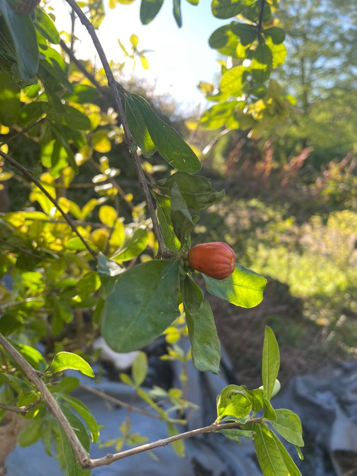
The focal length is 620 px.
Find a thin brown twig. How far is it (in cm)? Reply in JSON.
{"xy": [166, 442], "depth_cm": 32.3}
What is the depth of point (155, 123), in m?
0.35
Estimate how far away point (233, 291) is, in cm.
32.8
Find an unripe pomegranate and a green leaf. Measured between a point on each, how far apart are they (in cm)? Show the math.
Unripe pomegranate: at (212, 259), depth ≈ 30.4 cm
Green leaf: at (201, 328), depth ≈ 30.5 cm
Difference across the image ≈ 3.4 cm
Depth difference = 30.5 − 30.4 = 0.1 cm
Straight-line distance = √(difference across the image² + depth difference²) = √(3.4² + 0.1²) = 3.4 cm
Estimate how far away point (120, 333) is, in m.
0.27
